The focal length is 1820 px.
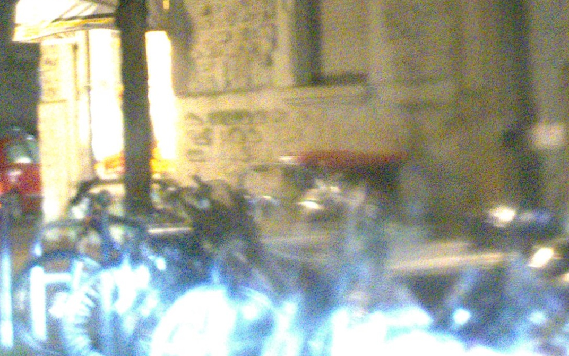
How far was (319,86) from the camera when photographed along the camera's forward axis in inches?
706

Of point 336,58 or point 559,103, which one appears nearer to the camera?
point 559,103

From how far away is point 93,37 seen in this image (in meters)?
20.9

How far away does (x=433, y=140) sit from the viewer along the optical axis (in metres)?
16.2

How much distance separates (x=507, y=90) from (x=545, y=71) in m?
0.37

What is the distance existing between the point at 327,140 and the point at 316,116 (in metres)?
0.35

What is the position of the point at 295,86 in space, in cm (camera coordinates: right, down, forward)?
(11, -90, 1801)

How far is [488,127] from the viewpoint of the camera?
615 inches

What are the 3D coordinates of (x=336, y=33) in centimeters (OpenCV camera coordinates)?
(51, -140, 1788)

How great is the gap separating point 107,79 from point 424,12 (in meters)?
5.70

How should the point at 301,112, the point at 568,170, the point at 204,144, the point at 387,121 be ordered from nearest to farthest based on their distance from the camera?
1. the point at 568,170
2. the point at 387,121
3. the point at 301,112
4. the point at 204,144

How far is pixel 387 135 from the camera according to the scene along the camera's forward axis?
660 inches

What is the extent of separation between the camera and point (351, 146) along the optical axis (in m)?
17.3

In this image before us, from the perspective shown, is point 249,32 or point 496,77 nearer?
point 496,77

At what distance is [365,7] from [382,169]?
2.49 meters

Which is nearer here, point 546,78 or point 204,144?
point 546,78

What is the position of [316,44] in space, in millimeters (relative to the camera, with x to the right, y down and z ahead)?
(319, -1307, 17997)

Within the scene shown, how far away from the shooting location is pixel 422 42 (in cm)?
1640

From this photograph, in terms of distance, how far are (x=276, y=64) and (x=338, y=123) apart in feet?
3.99

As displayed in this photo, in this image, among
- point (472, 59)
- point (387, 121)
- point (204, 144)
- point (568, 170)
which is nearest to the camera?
point (568, 170)

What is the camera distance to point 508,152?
51.4 ft

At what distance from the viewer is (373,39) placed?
1728cm

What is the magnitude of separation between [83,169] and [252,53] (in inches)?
128
